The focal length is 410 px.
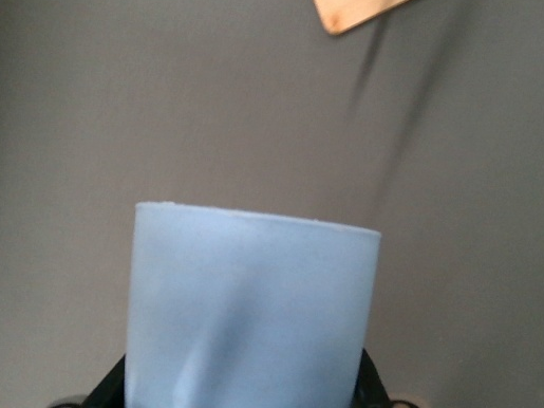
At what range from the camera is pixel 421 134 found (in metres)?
0.463

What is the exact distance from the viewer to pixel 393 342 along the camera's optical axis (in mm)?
545

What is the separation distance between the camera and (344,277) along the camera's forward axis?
0.107m

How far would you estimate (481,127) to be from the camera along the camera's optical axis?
0.460m

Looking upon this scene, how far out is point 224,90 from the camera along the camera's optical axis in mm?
453

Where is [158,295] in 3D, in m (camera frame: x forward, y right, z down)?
(0.108, -0.030, 0.025)

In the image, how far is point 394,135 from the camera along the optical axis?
1.523ft

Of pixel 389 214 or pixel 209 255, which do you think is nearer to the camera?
pixel 209 255

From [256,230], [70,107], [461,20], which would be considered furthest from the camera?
[70,107]

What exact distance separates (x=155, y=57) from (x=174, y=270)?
395 mm

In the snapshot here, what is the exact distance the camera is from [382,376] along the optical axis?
1.843ft

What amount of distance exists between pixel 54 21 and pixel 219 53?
17.7 cm

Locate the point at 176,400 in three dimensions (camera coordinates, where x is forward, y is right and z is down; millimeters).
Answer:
(105, -25, 52)

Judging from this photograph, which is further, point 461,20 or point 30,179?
point 30,179

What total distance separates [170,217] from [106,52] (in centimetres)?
40.7

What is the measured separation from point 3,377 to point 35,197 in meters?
0.295

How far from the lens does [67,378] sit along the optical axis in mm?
574

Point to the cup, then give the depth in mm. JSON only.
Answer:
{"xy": [252, 330], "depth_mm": 101}
